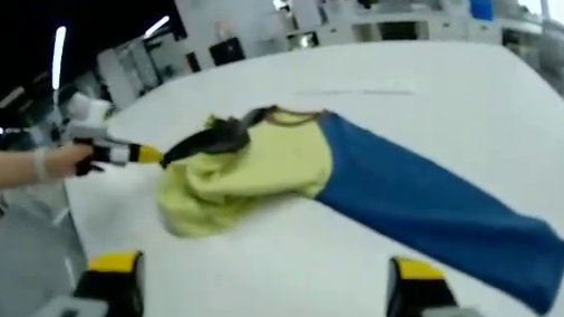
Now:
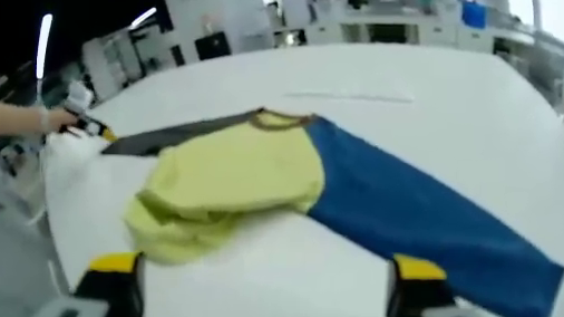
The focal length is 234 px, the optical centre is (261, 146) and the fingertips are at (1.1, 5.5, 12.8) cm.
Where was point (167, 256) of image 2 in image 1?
[186, 234]
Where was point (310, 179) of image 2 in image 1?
[319, 167]
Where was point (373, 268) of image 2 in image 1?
[376, 248]
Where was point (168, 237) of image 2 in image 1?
[188, 216]
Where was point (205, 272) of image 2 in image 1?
[220, 249]
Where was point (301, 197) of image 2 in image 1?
[310, 183]
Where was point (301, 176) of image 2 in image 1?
[311, 165]
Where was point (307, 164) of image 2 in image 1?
[316, 154]
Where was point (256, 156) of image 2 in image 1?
[271, 149]
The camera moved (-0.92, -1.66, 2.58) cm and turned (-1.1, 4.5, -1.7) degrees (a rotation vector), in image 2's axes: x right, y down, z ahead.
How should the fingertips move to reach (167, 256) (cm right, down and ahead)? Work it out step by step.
Match in image 1: (186, 234)
Lens distortion: too large to triangulate
Estimated depth ~ 22.6 cm
Right of the camera ~ -10.4 cm
Down from the camera ~ 12.2 cm
Offset = (right, down, depth) - fingertips = (-10.4, 12.2, 22.6) - (1.1, 5.5, 12.8) = (-11.5, 6.7, 9.8) cm
If I closed now, would that point be between the fingertips? no
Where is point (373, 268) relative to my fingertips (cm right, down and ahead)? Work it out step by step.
Match in image 1: (376, 248)
Lens distortion: too large to triangulate
Estimated depth ~ 16.9 cm
Right of the camera ~ 9.9 cm
Down from the camera ~ 10.7 cm
Offset = (right, down, depth) - fingertips = (9.9, 10.7, 16.9) - (1.1, 5.5, 12.8) = (8.8, 5.2, 4.1) cm
If I closed now, would that point be between the fingertips? no
